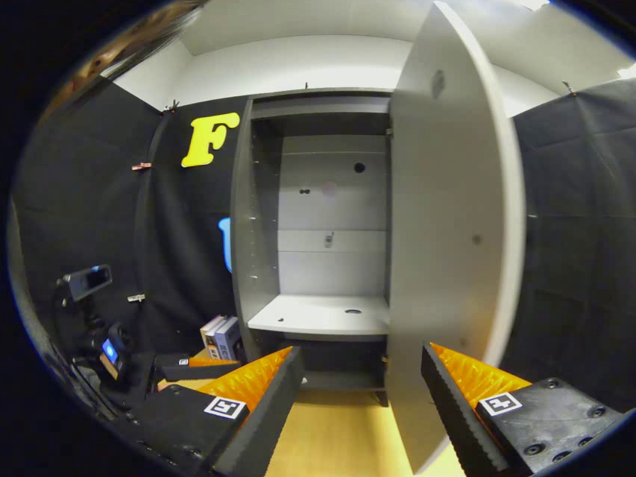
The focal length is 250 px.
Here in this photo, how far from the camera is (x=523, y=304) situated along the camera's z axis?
0.722 m

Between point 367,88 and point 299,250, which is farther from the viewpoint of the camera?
point 299,250

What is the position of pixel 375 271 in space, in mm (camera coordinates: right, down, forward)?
(181, 120, 737)

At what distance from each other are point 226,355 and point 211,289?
1.456 ft

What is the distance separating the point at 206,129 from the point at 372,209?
2.911ft

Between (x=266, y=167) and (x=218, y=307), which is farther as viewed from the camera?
(x=218, y=307)

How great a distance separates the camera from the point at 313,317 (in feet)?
1.829

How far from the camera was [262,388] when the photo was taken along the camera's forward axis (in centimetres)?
9.6

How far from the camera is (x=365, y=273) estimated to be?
74.2 centimetres

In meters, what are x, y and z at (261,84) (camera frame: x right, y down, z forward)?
(-0.329, -0.869, 0.954)

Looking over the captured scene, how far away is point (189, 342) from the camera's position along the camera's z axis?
97.9 centimetres

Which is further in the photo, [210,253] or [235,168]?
[210,253]

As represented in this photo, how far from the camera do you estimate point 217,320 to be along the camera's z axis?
0.679 metres

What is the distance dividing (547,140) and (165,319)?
2.019 m

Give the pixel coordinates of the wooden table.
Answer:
[343,437]

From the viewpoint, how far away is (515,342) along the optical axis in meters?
0.712

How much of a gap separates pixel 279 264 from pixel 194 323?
63.2cm

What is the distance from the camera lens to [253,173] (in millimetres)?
564
